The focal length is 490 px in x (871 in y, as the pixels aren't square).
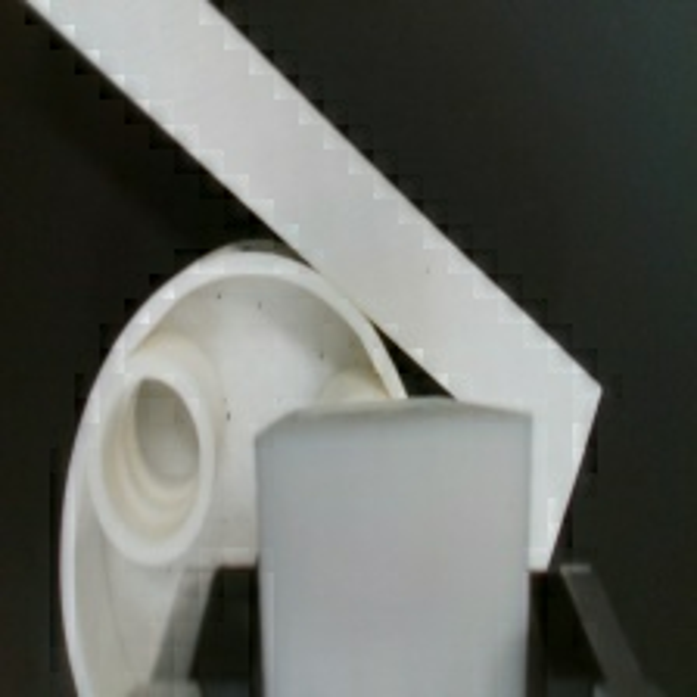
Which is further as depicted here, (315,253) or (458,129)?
(458,129)

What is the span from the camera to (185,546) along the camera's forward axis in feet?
0.480

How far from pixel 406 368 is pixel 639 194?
0.085 m

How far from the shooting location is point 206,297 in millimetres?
142

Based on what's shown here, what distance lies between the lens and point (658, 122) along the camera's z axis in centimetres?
16.3

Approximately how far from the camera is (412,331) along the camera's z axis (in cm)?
13.1

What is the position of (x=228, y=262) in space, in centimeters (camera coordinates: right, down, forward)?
(-3.3, -1.2, 12.8)

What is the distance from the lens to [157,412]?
151 millimetres

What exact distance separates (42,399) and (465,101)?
0.469ft

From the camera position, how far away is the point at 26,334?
151 millimetres

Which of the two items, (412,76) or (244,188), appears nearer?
(244,188)

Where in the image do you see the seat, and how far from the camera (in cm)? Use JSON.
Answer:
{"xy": [266, 328], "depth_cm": 15.0}

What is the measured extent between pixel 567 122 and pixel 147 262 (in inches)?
5.35

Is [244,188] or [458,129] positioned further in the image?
[458,129]

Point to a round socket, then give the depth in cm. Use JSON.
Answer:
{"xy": [163, 437], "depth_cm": 15.2}

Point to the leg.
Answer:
[399,530]

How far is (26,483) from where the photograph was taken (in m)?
0.156

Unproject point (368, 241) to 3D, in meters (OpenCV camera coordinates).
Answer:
(0.004, -0.015, 0.128)

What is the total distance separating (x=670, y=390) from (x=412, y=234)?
0.356 ft

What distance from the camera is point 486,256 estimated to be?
0.162 m
